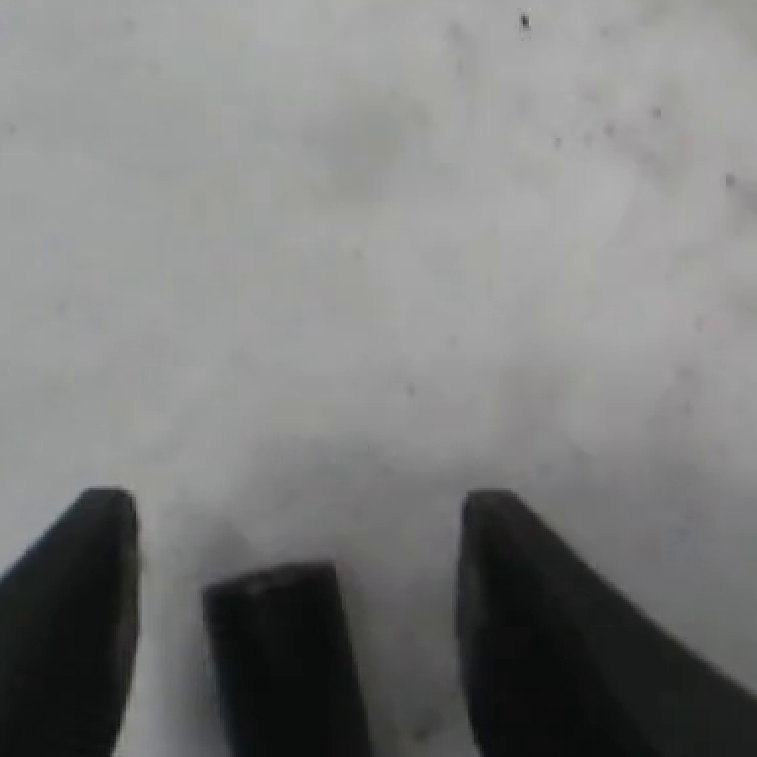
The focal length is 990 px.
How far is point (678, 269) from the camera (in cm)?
14.2
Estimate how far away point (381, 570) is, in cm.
13.9
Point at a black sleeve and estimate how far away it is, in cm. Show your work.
Position in the image: (294, 690)
Endpoints: (220, 716), (360, 687)
Span in pixels = sqrt((360 - 220)^2 + (716 - 687)^2) = 143 px
Actual span: about 1.9 cm
Depth = focal length * actual span / span in pixels = 990 * 1.9 / 143 = 13.2 cm
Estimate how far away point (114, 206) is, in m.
0.15
